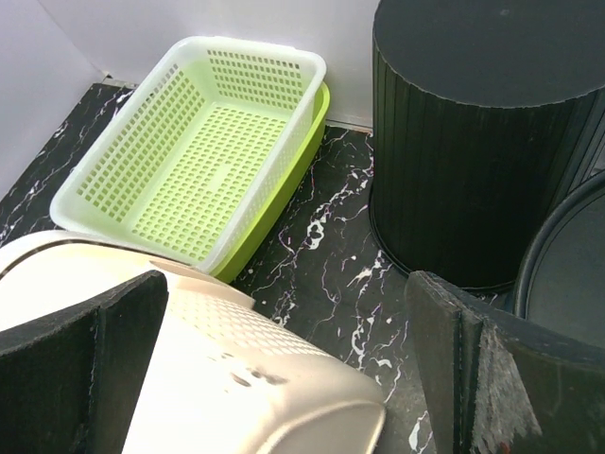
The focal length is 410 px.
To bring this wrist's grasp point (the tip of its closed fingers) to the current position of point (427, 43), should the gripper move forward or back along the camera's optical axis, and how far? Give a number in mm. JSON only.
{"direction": "forward", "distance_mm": 133}

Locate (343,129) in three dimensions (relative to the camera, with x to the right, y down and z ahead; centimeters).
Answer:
(6.2, -14.7, 62.0)

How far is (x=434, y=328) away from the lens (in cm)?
11.9

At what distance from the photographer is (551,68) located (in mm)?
249

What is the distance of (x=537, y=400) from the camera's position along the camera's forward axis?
0.07m

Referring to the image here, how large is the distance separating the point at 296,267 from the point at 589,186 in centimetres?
35.7

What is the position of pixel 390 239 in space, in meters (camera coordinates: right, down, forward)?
(0.103, 0.015, 0.474)

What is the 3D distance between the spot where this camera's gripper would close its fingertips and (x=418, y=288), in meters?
0.05

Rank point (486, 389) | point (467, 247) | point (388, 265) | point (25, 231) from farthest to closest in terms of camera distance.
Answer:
point (25, 231) → point (388, 265) → point (467, 247) → point (486, 389)

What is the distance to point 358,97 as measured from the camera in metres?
0.59

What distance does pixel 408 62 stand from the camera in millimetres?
277

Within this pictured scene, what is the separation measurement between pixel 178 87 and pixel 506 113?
1.723ft

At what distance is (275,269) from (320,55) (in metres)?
0.29

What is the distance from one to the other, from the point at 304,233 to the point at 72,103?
1.873 feet

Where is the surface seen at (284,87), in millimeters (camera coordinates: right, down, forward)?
(-27, -205, 605)

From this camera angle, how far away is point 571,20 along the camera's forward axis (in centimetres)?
26.3

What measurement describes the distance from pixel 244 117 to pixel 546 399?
0.64m

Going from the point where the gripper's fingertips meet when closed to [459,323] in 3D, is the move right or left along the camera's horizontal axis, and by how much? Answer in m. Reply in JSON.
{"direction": "right", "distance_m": 0.045}

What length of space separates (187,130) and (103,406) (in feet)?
2.01

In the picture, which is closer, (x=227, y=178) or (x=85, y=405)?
(x=85, y=405)

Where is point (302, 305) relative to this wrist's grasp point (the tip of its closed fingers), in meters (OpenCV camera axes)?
(0.007, 0.077, 0.354)

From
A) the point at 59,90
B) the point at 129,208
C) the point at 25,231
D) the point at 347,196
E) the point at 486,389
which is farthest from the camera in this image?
the point at 59,90

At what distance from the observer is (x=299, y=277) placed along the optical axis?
0.52m

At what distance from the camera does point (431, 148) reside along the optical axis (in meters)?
0.30

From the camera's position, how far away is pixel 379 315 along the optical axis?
0.47 m

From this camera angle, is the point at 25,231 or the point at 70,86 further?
the point at 70,86

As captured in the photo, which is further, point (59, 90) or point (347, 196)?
point (59, 90)
